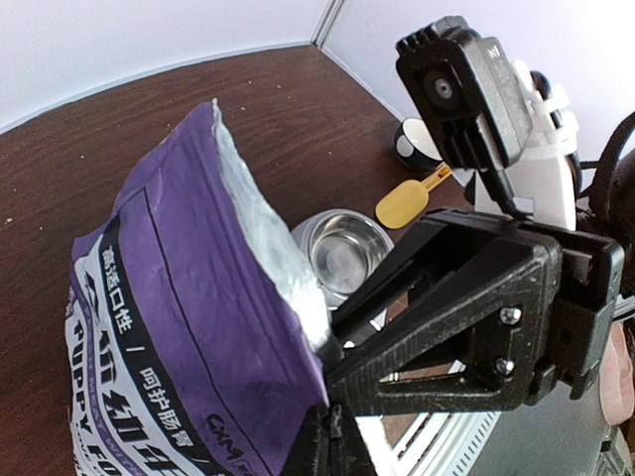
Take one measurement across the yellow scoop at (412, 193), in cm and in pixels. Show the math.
Physical size ≈ 5.5 cm
Endpoints: (404, 183), (424, 207)
Size in the image = √((424 - 404)² + (207 - 183)²) = 31 px
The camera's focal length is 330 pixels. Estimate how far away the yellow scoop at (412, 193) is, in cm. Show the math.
Distance = focal length · physical size / size in the image = 330 · 5.5 / 31 = 58.5 cm
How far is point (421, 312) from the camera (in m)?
0.095
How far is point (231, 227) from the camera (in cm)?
9.9
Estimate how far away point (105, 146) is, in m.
0.401
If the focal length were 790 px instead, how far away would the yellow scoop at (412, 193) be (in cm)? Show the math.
Distance = focal length · physical size / size in the image = 790 · 5.5 / 31 = 140.2 cm
